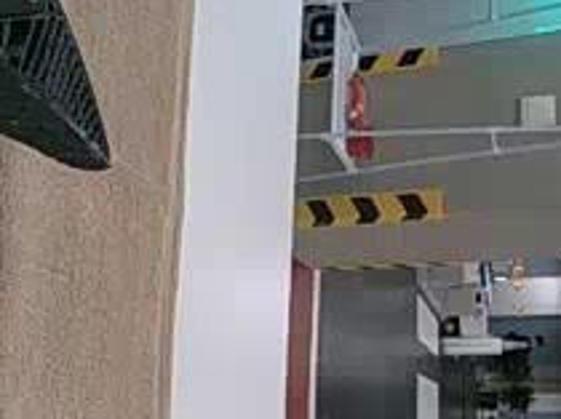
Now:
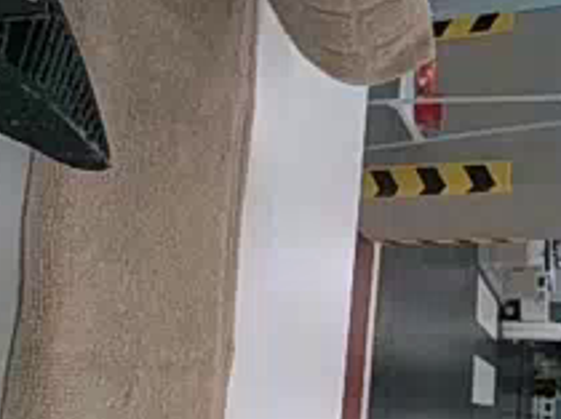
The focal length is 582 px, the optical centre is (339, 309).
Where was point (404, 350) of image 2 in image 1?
[348, 372]
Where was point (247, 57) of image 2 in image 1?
[173, 137]
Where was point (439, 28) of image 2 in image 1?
[367, 62]
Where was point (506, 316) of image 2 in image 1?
[446, 332]
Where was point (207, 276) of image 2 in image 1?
[139, 355]
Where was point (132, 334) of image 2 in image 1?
out of view
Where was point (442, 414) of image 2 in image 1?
out of view
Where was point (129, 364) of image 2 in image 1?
out of view
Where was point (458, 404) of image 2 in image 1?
out of view
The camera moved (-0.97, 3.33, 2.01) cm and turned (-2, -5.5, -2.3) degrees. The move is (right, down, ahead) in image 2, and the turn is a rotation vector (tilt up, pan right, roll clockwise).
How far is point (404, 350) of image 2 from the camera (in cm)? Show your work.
Same point in image 1: (348, 372)
Lens distortion: small
Without the rotation = (348, 372) rotated by (2, 5.5, 2.3) degrees = (402, 353)
Shift in y = 353 - 350 = 3 px, too small to triangulate
Depth by eye ≈ 393.1 cm
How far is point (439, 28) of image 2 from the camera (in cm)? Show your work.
Same point in image 1: (367, 62)
Lens distortion: small
Without the rotation = (367, 62) rotated by (2, 5.5, 2.3) degrees = (435, 37)
Shift in y = 37 - 28 = 9 px, too small to triangulate
Depth by eye ≈ 233.7 cm
